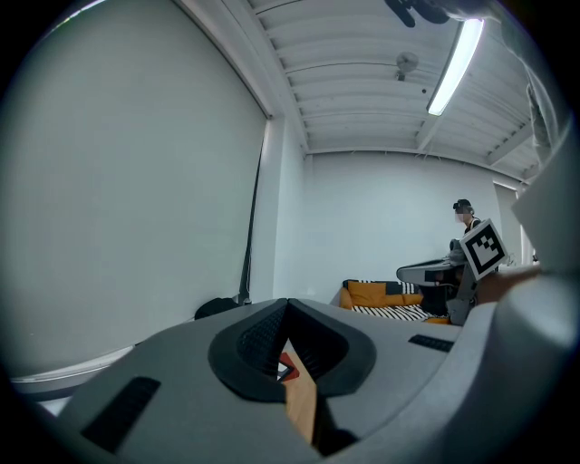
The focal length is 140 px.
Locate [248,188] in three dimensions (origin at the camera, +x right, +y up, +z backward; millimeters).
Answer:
(-319, 409, -1129)

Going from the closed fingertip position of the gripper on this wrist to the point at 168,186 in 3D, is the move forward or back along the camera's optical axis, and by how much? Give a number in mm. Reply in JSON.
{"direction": "forward", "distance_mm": 374}

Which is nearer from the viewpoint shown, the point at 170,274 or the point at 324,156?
the point at 170,274

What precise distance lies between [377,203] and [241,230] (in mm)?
1893

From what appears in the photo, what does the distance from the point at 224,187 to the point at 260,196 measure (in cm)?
41.6

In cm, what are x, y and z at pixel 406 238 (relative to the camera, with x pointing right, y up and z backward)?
(173.9, -4.1, -159.0)

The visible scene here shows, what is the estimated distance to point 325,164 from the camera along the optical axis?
205.3cm

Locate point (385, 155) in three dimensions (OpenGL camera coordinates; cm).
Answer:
(163.5, 132.0, -174.9)

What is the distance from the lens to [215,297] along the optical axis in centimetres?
81.6

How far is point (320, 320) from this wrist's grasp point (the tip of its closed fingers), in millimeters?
39

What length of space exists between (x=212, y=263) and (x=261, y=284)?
0.49 meters

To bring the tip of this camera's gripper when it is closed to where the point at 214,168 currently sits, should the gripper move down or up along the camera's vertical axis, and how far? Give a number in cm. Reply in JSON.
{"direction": "up", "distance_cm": 47.4}

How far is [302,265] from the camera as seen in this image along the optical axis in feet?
6.64

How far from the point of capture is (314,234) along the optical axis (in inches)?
79.32

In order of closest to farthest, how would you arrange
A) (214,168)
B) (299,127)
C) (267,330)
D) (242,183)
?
(267,330), (214,168), (242,183), (299,127)

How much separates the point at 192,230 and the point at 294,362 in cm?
90.8

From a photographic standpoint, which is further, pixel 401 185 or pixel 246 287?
pixel 401 185

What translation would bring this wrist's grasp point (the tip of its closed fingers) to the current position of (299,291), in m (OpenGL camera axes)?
(0.206, -0.796, -1.886)

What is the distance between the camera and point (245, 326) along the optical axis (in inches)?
2.61

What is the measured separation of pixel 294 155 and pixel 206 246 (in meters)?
1.48

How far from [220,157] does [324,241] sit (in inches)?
65.52

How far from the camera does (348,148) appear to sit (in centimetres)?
183.9

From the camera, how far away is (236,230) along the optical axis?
1020mm

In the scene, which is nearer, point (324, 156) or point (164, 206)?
point (164, 206)

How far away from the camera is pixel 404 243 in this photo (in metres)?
1.59

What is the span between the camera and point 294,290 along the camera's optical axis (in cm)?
170.7

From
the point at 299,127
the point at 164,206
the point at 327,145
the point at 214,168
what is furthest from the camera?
the point at 327,145
